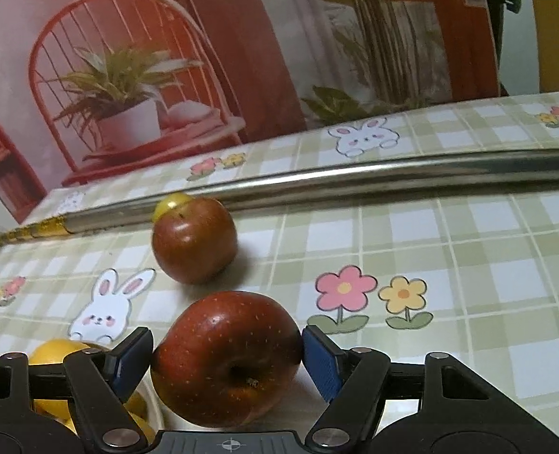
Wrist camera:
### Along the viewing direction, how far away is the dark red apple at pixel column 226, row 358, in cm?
11.9 cm, roughly.

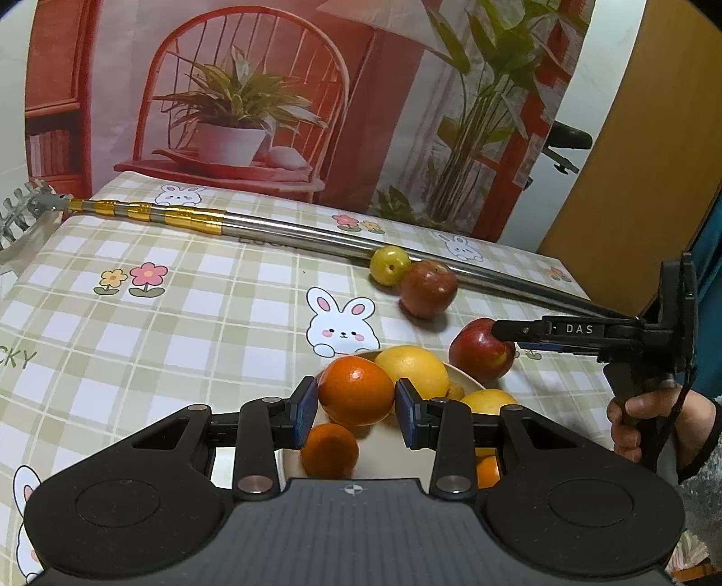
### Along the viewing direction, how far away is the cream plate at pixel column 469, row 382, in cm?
28.6 cm, roughly.

